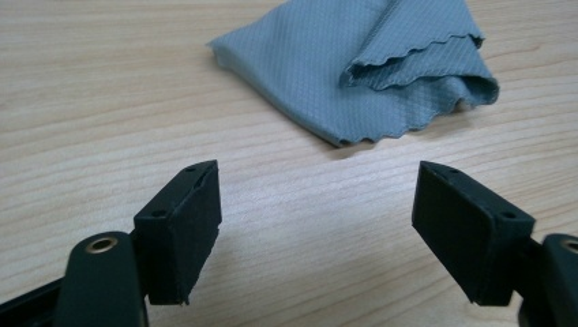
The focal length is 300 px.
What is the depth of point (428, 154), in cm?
14.4
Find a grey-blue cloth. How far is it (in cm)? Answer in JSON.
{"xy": [364, 66], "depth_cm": 15.6}
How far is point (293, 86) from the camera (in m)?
0.150
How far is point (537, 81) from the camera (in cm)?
18.2
